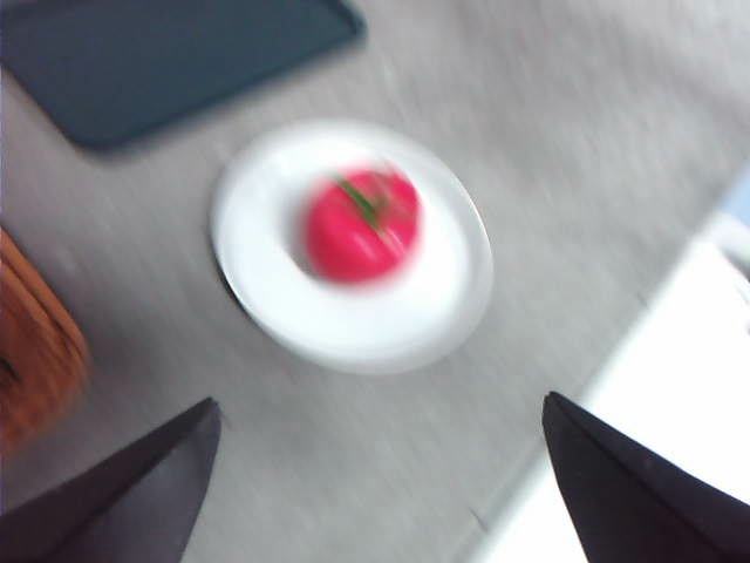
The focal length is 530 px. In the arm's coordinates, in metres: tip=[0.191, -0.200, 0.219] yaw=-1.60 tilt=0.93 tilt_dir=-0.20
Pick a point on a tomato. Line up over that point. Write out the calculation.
Tomato: pixel (363, 214)
Going straight down, the gripper lands at: (308, 525)
Error right in the image: about 0.016 m
Error up in the image: about 0.165 m
Image right, in the arm's axes = (cos(yaw), sin(yaw)) = (cos(-1.60), sin(-1.60)) = (-0.029, -1.000)
Image up, in the arm's axes = (-sin(yaw), cos(yaw)) = (1.000, -0.029)
Move = error right * image right + error up * image up = 0.016 * (-0.029, -1.000) + 0.165 * (1.000, -0.029) = (0.165, -0.021) m
Goal = tip + move = (0.191, -0.200) + (0.165, -0.021) = (0.356, -0.221) m
Length of the move = sqrt(0.165^2 + (-0.021)^2) = 0.166 m
Lined up already (within 0.02 m)? 0.166 >= 0.02, so no
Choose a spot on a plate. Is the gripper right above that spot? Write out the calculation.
Plate: pixel (394, 323)
Going straight down, the gripper lands at: (308, 525)
Error right in the image: about 0.048 m
Error up in the image: about 0.120 m
Image right, in the arm's axes = (cos(yaw), sin(yaw)) = (cos(-1.60), sin(-1.60)) = (-0.029, -1.000)
Image up, in the arm's axes = (-sin(yaw), cos(yaw)) = (1.000, -0.029)
Move = error right * image right + error up * image up = 0.048 * (-0.029, -1.000) + 0.120 * (1.000, -0.029) = (0.119, -0.051) m
Goal = tip + move = (0.191, -0.200) + (0.119, -0.051) = (0.310, -0.251) m
Length of the move = sqrt(0.119^2 + (-0.051)^2) = 0.129 m
Lined up (within 0.02 m)? 0.129 >= 0.02, so no
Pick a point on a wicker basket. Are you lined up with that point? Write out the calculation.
Wicker basket: pixel (42, 345)
Going straight down, the gripper lands at: (308, 525)
Error right in the image: about -0.128 m
Error up in the image: about 0.061 m
Image right, in the arm's axes = (cos(yaw), sin(yaw)) = (cos(-1.60), sin(-1.60)) = (-0.029, -1.000)
Image up, in the arm's axes = (-sin(yaw), cos(yaw)) = (1.000, -0.029)
Move = error right * image right + error up * image up = -0.128 * (-0.029, -1.000) + 0.061 * (1.000, -0.029) = (0.065, 0.126) m
Goal = tip + move = (0.191, -0.200) + (0.065, 0.126) = (0.256, -0.074) m
Length of the move = sqrt(0.065^2 + 0.126^2) = 0.142 m
Lined up (within 0.02 m)? 0.142 >= 0.02, so no
